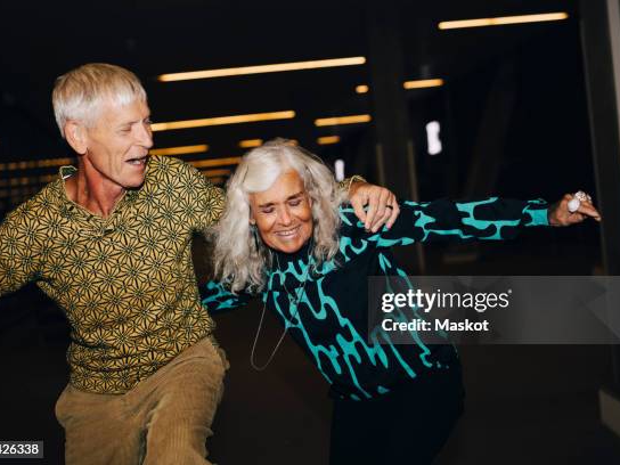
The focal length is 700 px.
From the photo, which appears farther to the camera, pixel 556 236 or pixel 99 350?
pixel 556 236

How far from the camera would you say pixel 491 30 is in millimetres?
13194

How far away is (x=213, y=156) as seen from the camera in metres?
26.7

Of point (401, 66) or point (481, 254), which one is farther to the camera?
point (481, 254)

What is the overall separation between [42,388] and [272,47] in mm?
7617

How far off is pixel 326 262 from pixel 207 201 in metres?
0.45

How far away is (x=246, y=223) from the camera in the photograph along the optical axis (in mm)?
2372

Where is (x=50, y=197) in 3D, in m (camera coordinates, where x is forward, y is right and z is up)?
(2.19, -0.81, 0.11)

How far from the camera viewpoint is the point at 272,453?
4.16m

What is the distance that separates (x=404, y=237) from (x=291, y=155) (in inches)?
18.1

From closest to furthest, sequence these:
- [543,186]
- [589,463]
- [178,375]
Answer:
[178,375] → [589,463] → [543,186]

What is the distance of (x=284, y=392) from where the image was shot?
5499mm

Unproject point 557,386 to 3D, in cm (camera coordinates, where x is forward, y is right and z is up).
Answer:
(514, 181, -113)

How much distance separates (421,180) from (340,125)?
10.5 ft

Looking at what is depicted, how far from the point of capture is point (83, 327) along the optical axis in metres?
2.19

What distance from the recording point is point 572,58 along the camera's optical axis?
15.0m

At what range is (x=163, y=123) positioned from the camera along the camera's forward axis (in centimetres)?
1872

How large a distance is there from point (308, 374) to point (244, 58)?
8253 mm

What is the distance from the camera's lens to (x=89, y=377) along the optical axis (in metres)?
2.25

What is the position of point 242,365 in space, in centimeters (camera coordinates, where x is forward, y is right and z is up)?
(661, -64, -125)

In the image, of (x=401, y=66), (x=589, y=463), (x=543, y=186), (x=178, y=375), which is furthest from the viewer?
(x=543, y=186)

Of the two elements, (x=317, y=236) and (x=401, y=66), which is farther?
(x=401, y=66)

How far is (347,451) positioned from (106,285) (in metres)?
1.00
